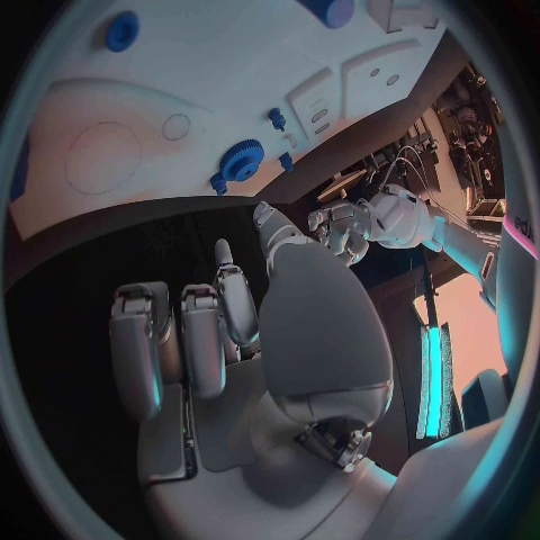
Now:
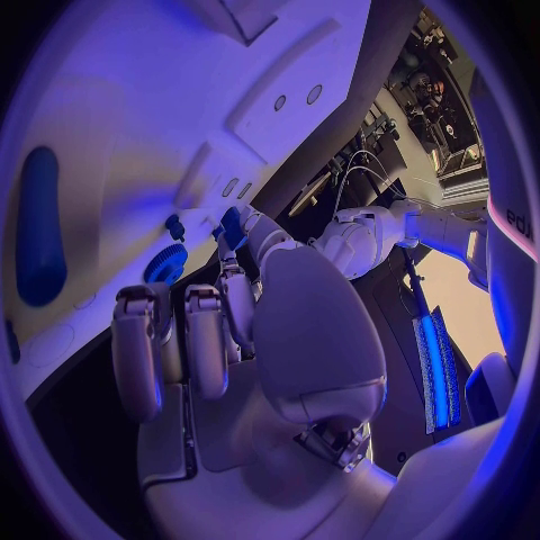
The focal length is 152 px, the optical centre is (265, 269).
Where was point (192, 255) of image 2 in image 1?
[255, 173]
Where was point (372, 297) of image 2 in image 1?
[380, 308]
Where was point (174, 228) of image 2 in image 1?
[279, 118]
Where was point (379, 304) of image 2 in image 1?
[385, 316]
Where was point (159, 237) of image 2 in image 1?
[258, 122]
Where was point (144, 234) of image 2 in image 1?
[256, 106]
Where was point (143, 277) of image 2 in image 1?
[221, 157]
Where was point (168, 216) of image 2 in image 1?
[276, 106]
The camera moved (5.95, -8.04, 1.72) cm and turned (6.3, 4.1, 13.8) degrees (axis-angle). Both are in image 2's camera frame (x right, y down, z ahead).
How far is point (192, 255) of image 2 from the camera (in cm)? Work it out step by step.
In image 1: (255, 173)
Lens distortion: too large to triangulate
Estimated depth ≈ 24.2 cm
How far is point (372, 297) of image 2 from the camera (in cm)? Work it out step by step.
In image 1: (380, 308)
Lens distortion: too large to triangulate
Estimated depth ≈ 213.4 cm
